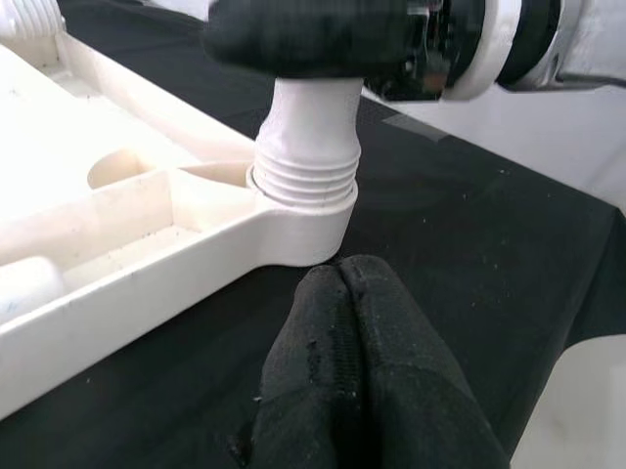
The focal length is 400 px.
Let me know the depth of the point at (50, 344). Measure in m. 0.136 m.
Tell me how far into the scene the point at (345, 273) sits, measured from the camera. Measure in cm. 8.5 cm.
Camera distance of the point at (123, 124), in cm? 30.5 cm.
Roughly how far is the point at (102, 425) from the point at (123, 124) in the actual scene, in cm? 23.4 cm.
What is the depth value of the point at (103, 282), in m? 0.137 m.
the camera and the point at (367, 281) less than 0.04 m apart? No.
